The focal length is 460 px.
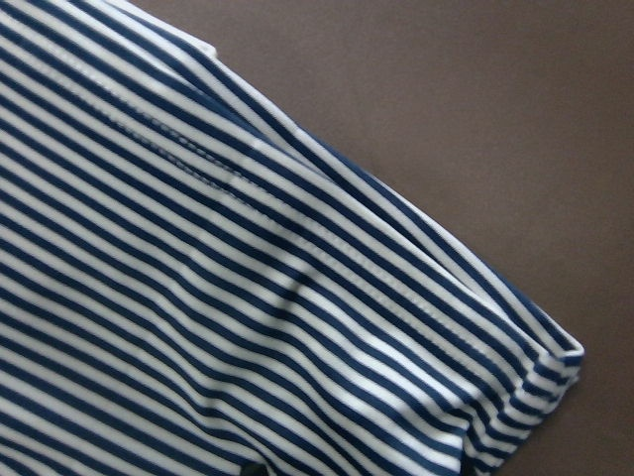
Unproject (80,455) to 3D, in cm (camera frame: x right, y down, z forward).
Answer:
(-7.3, 6.7, 14.0)

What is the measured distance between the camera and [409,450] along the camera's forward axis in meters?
0.138

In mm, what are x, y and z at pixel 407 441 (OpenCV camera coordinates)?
(27, 62, 139)

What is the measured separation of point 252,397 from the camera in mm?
143

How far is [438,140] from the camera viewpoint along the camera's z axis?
0.147 metres

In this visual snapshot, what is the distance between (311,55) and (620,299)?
12.7cm

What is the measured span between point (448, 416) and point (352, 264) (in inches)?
2.19

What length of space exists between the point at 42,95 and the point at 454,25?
0.132 m

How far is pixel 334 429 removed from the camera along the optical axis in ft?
0.460

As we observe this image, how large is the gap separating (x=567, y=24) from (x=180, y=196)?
13.7cm

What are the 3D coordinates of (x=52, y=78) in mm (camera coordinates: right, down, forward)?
(-82, -49, 141)

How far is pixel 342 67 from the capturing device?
147 millimetres

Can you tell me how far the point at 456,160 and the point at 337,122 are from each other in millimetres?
40

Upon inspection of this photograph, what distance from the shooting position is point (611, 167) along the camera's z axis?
5.86 inches

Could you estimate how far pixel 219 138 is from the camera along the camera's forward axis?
140 mm

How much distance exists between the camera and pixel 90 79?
14.1cm

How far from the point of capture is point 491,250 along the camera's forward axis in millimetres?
147

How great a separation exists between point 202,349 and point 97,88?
0.283 feet
